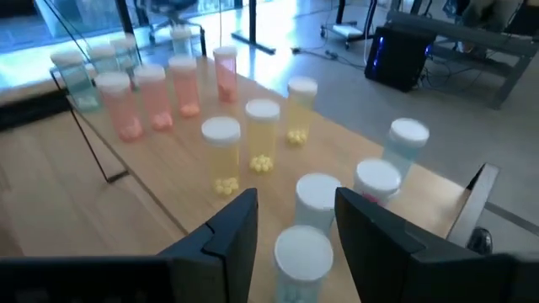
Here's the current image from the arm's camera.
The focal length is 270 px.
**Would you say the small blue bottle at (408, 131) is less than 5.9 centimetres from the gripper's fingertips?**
No

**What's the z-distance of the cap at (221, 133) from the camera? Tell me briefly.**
Estimated at 18.2 centimetres.

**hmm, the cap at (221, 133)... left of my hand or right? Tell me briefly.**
left

